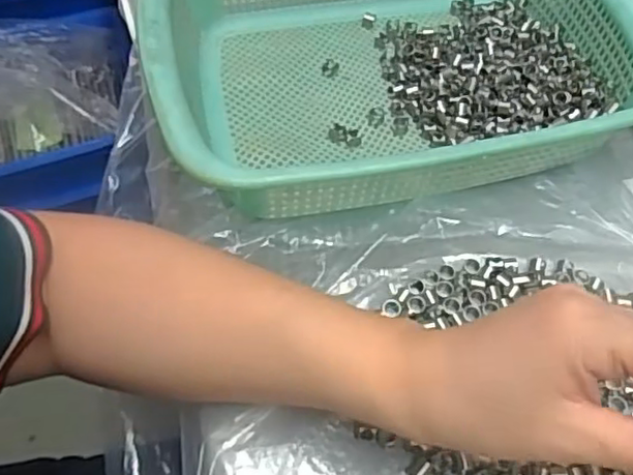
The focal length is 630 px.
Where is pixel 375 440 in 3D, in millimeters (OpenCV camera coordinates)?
(31, 97, 317)

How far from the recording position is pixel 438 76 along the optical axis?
0.414 m

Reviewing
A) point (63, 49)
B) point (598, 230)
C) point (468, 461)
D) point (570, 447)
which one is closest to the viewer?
point (570, 447)

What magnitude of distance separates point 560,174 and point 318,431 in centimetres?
21.5

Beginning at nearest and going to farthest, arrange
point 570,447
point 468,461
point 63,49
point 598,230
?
point 570,447 → point 468,461 → point 598,230 → point 63,49

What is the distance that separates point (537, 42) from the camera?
1.386 feet

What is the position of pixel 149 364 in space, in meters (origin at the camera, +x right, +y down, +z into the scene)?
(-0.071, 0.055, 0.305)

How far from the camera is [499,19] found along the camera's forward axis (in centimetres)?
45.0

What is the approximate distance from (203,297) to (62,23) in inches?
37.39

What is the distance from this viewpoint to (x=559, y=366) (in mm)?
217

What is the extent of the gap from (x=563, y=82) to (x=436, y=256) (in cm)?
15.1

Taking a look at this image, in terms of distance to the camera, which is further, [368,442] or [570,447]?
[368,442]

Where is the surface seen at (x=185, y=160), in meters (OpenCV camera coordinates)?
(-0.059, -0.037, 0.306)

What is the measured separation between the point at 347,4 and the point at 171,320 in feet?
0.916

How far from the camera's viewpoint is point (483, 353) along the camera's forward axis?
0.778 feet

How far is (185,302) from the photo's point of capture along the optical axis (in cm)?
29.8

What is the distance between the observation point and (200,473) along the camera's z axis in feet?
1.037

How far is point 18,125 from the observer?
1002 millimetres

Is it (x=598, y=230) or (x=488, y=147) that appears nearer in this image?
(x=488, y=147)

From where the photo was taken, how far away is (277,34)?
1.498 ft

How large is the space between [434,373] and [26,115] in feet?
2.990

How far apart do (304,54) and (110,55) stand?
2.347 feet
